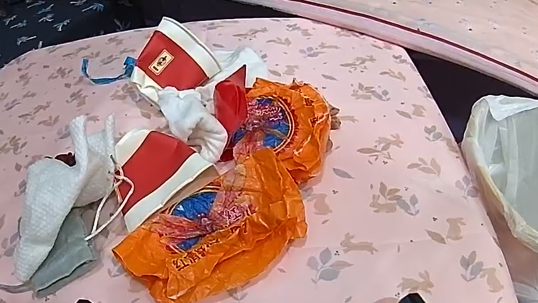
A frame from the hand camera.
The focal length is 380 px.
If a printed copy of the photo were rotated by 180 degrees once, where would the grey face mask be, left or right?

Right.

If the wrist rolled 180 degrees so the camera is upside down, would the grey face mask show up to the right or left of the orange wrapper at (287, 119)?

Right.

If you spun the picture half a turn, which of the orange wrapper or the grey face mask would sit higher in the frame?

The grey face mask.

Suppose you tipped the photo onto its side so its top edge faced right. Which of the orange wrapper or the grey face mask would sit nearer the right edge?

The orange wrapper.

